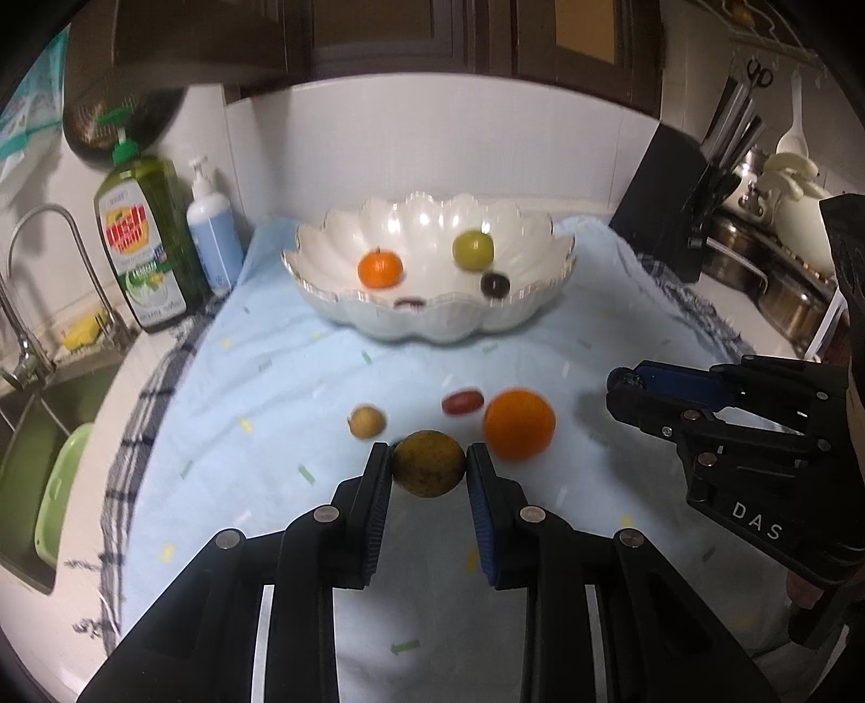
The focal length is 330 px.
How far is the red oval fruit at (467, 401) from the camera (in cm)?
22.3
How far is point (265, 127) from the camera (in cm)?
29.6
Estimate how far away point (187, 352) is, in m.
0.272
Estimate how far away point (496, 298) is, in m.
0.311
